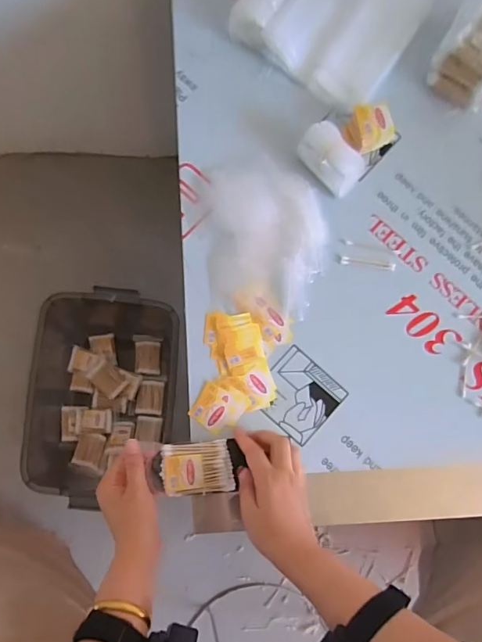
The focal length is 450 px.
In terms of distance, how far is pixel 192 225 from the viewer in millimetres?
595

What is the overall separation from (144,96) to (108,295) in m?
0.49

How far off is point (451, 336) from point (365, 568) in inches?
24.54

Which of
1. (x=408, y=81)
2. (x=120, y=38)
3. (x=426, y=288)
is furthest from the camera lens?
(x=120, y=38)

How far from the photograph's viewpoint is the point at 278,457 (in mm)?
466

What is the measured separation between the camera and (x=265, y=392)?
540mm

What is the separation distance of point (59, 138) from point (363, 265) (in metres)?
0.89

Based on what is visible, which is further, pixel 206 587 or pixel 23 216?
pixel 23 216

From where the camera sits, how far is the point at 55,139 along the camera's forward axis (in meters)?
1.15

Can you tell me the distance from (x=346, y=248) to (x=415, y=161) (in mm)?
159

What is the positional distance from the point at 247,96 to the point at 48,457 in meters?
0.73

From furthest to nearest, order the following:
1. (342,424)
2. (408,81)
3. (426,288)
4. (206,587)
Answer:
1. (206,587)
2. (408,81)
3. (426,288)
4. (342,424)

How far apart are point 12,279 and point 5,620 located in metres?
0.69

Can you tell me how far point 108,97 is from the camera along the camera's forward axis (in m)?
1.08

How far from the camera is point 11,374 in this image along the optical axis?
0.93m

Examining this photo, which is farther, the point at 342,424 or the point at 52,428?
the point at 52,428

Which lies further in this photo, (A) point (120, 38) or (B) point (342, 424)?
(A) point (120, 38)

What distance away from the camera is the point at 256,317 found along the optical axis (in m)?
0.57

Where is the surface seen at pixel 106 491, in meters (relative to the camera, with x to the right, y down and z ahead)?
(-0.150, 0.190, 0.462)

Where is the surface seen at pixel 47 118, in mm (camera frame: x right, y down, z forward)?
(-456, -459, 1120)

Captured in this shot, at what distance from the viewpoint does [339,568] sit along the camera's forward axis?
379 millimetres

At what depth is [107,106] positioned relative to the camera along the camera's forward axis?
1.10m

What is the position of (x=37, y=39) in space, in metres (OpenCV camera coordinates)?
(-0.415, -0.555, 1.000)
